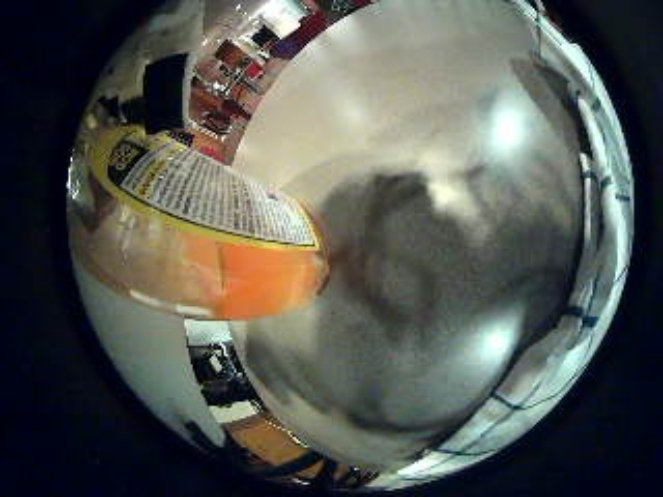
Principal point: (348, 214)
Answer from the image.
Q1. Measure how far the spot at (367,135) and the spot at (409,154) are from each other.
[A] 1.8 cm [B] 2.9 cm [C] 1.1 cm
A1. [B] 2.9 cm

Q2. What distance separates the spot at (239,326) from the camera?
[A] 6.7 cm [B] 11.0 cm
A2. [B] 11.0 cm

Q3. How much distance separates the camera from the spot at (367,135)?
[A] 4.1 cm [B] 0.9 cm [C] 8.9 cm [D] 1.9 cm
A3. [C] 8.9 cm

Q4. Roughly how far is the spot at (353,295) from the spot at (239,326) in the actual scene?
[A] 31.0 cm [B] 14.7 cm
A4. [B] 14.7 cm

Q5. i need the depth for the spot at (241,123)
[A] 246.9 cm [B] 958.8 cm [C] 486.6 cm
A5. [A] 246.9 cm

